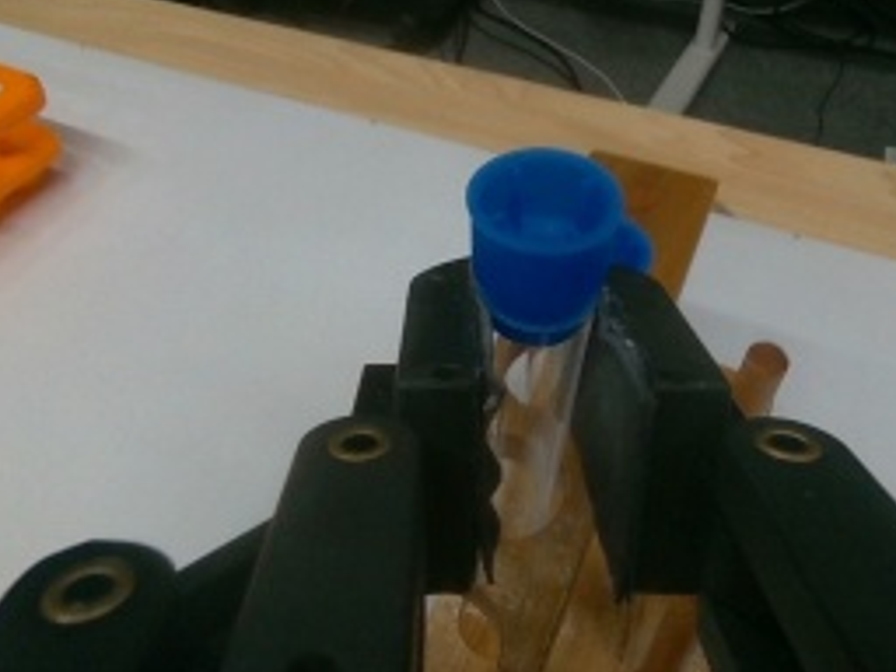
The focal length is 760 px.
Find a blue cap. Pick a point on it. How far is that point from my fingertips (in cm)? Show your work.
Where the fingertips would meet: pixel (513, 330), depth: about 11.2 cm
Blue cap: pixel (554, 232), depth: about 8.0 cm
Ahead = object depth - fingertip depth = 8.0 - 11.2 = -3.2 cm
Right of the fingertips: about 0.2 cm
Down from the fingertips: about -1.2 cm
Straight-line distance = sqrt(ahead^2 + right^2 + down^2) = sqrt((-3.2)^2 + 0.2^2 + (-1.2)^2) = 3.4 cm
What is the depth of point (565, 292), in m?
0.08
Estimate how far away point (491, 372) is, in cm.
8.6
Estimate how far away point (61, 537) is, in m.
0.22
